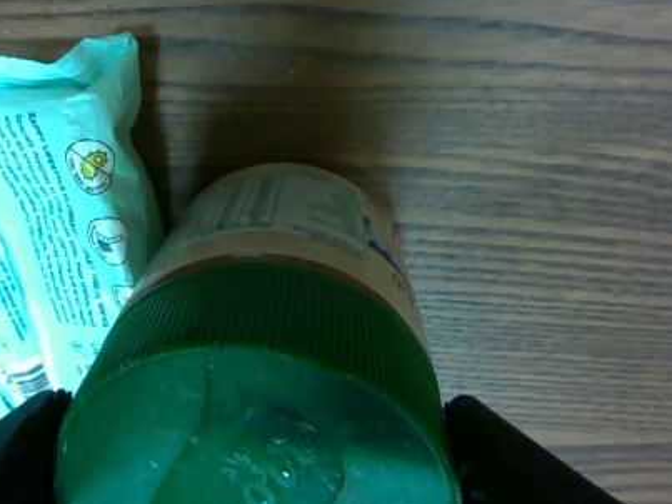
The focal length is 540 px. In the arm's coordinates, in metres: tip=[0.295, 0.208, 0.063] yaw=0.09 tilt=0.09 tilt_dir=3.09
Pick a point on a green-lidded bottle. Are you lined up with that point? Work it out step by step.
Green-lidded bottle: at (254, 419)
Going straight down, the gripper lands at: (261, 423)
Gap right in the picture ~ 0.000 m
Gap up in the picture ~ 0.012 m
Picture right, in the arm's axes = (cos(yaw), sin(yaw)) = (cos(0.09), sin(0.09)) = (0.996, 0.090)
Picture up, in the arm's axes = (-sin(yaw), cos(yaw)) = (-0.090, 0.996)
Move = gap right * picture right + gap up * picture up = 0.000 * (0.996, 0.090) + 0.012 * (-0.090, 0.996) = (-0.001, 0.012) m
Target = tip + move = (0.295, 0.208) + (-0.001, 0.012) = (0.294, 0.220) m
Length of the move = sqrt((-0.001)**2 + 0.012**2) = 0.012 m
Lined up (within 0.02 m)? 0.012 < 0.02, so yes
